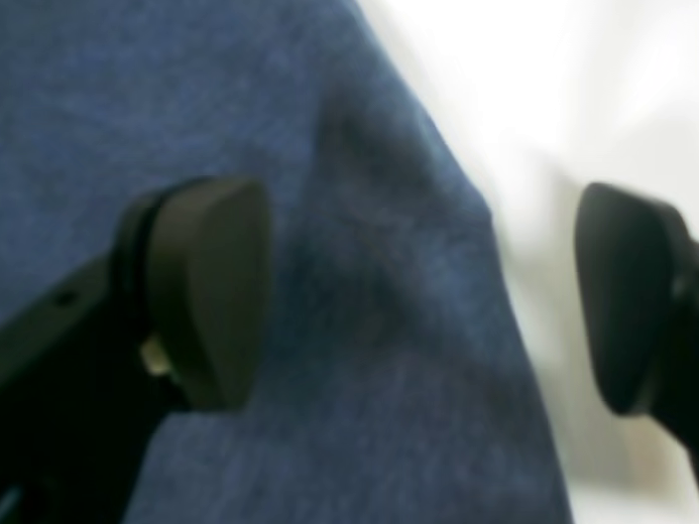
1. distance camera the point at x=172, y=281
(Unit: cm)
7.9 centimetres
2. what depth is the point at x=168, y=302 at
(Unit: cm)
8.0 centimetres
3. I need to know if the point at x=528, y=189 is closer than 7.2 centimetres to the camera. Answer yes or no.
no
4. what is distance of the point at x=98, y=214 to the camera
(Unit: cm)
14.1 centimetres
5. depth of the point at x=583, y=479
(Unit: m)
0.139 metres
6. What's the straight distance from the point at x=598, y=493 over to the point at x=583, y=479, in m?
0.005 metres
